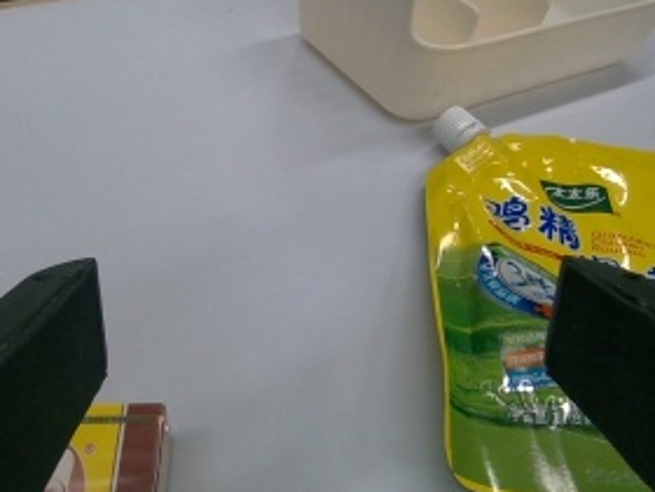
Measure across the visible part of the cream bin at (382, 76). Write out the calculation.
Actual span ~ 21.7 cm
Opposite edges: (312, 45), (642, 45)
Apparent span = 642 - 312 = 330 px
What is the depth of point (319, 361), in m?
0.182
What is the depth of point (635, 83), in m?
0.335
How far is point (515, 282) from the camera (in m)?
0.180
